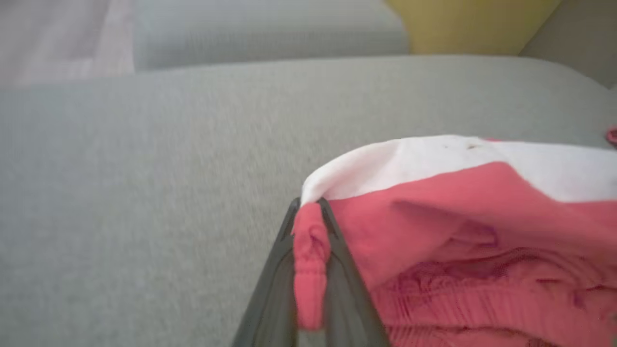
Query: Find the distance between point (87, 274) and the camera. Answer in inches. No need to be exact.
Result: 4 inches
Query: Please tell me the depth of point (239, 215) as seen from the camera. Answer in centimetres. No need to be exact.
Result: 14 centimetres
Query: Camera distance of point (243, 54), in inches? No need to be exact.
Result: 16 inches
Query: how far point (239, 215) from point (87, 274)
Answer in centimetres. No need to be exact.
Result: 8 centimetres
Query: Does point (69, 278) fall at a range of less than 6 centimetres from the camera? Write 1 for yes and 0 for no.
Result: 0
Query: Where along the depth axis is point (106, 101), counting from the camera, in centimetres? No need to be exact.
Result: 18 centimetres
